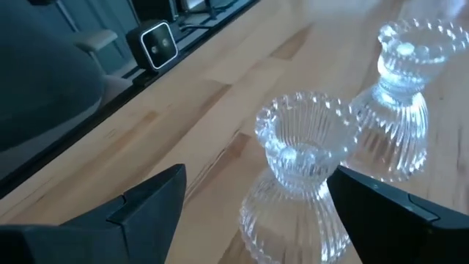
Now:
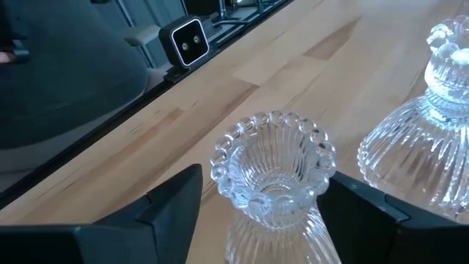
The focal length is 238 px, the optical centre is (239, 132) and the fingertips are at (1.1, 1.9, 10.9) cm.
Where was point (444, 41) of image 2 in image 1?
[391, 38]
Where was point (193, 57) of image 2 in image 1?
[162, 60]
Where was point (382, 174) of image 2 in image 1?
[349, 154]
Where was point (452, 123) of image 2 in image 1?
[400, 105]
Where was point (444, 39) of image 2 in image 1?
[390, 37]
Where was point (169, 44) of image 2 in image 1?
[139, 47]
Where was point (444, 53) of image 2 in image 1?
[391, 47]
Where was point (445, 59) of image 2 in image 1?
[393, 52]
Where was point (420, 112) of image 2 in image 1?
[375, 98]
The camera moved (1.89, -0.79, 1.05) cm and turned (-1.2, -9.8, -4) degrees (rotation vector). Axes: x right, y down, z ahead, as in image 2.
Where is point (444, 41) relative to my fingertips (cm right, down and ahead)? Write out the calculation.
Match in image 1: (391, 38)
Lens distortion: small
Without the rotation = (391, 38) rotated by (1.2, 9.8, 4) degrees = (466, 32)
Disparity in x = 466 - 444 = 22 px
Pixels from centre = 466 - 239 = 227 px
Depth = (focal length × move right - pixels from centre × move ahead) / disparity = (238 × 1.89 - 227 × 1.05) / 22 = (449.82 - 238.35) / 22 = 211.47 / 22 = 9.6 cm
Right of the camera = (x - centre x) × depth / focal length = (444 - 239) × 9.6 / 238 = 8.3 cm
Down from the camera = (y - centre y) × depth / focal length = (41 - 132) × 9.6 / 238 = -3.7 cm
Offset = (right, down, depth) - fingertips = (8.3, -3.7, 9.6) - (1.1, 1.9, 10.9) = (7.2, -5.6, -1.3) cm
If I closed now, would that point be between the fingertips? no
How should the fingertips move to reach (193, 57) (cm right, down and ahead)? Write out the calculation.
Match in image 1: (162, 60)
Lens distortion: small
Without the rotation = (162, 60) rotated by (1.2, 9.8, 4) degrees = (210, 54)
Disparity in x = 210 - 193 = 17 px
Pixels from centre = 210 - 239 = -29 px
Depth = (focal length × move right - pixels from centre × move ahead) / disparity = (238 × 1.89 - (-29) × 1.05) / 17 = (449.82 - (-30.45)) / 17 = 480.27 / 17 = 28.3 cm
Right of the camera = (x - centre x) × depth / focal length = (193 - 239) × 28.3 / 238 = -5.5 cm
Down from the camera = (y - centre y) × depth / focal length = (57 - 132) × 28.3 / 238 = -8.9 cm
Offset = (right, down, depth) - fingertips = (-5.5, -8.9, 28.3) - (1.1, 1.9, 10.9) = (-6.6, -10.8, 17.4) cm
If I closed now, would that point be between the fingertips? no
